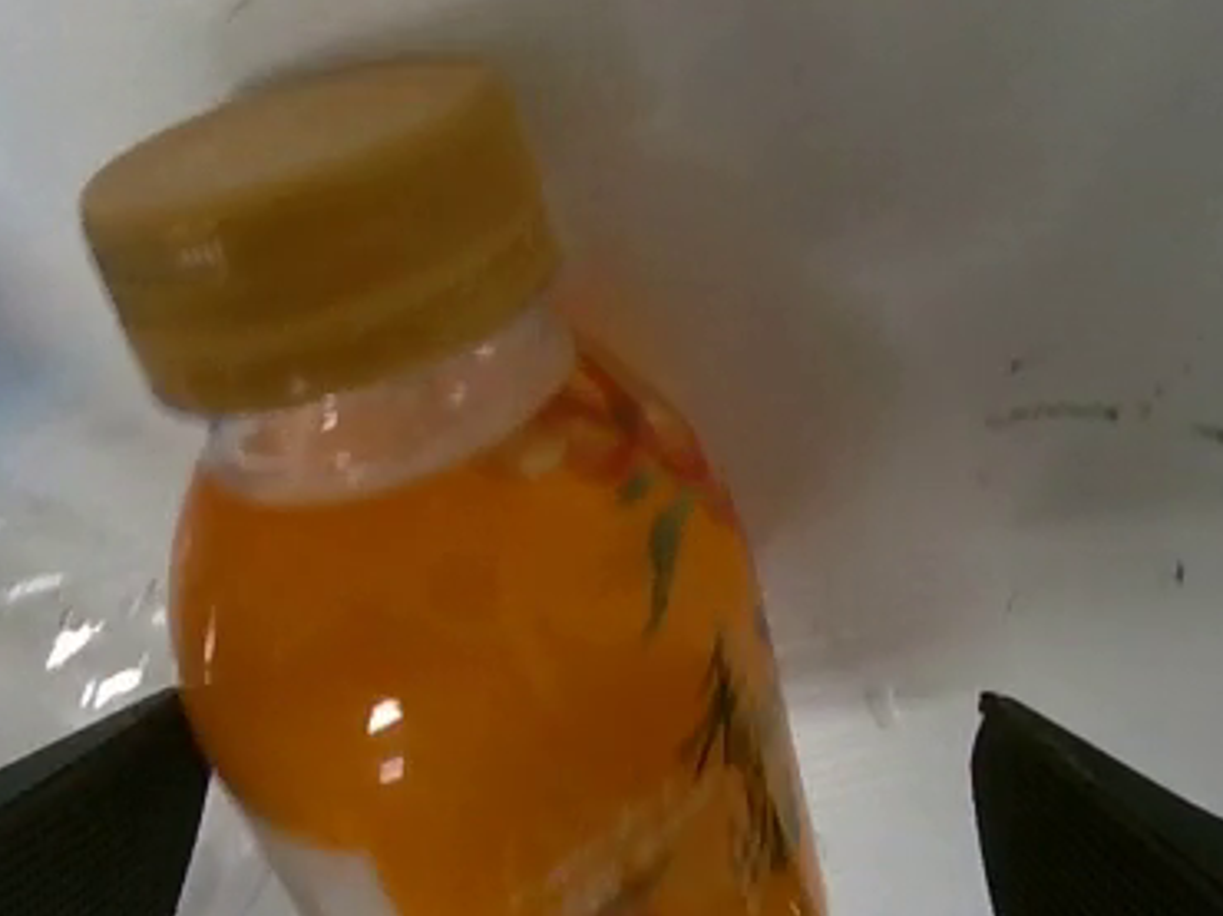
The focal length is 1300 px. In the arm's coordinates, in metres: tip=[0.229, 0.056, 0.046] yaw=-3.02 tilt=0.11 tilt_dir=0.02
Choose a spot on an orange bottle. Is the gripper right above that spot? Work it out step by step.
Orange bottle: pixel (477, 659)
Going straight down, the gripper lands at: (587, 716)
Error right in the picture: about -0.008 m
Error up in the picture: about 0.028 m
Picture right, in the arm's axes = (cos(yaw), sin(yaw)) = (cos(-3.02), sin(-3.02)) = (-0.993, -0.121)
Picture up, in the arm's axes = (-sin(yaw), cos(yaw)) = (0.121, -0.993)
Move = error right * picture right + error up * picture up = -0.008 * (-0.993, -0.121) + 0.028 * (0.121, -0.993) = (0.011, -0.027) m
Target = tip + move = (0.229, 0.056) + (0.011, -0.027) = (0.240, 0.029) m
Length of the move = sqrt(0.011^2 + (-0.027)^2) = 0.029 m
Lined up (within 0.02 m)? 0.029 >= 0.02, so no
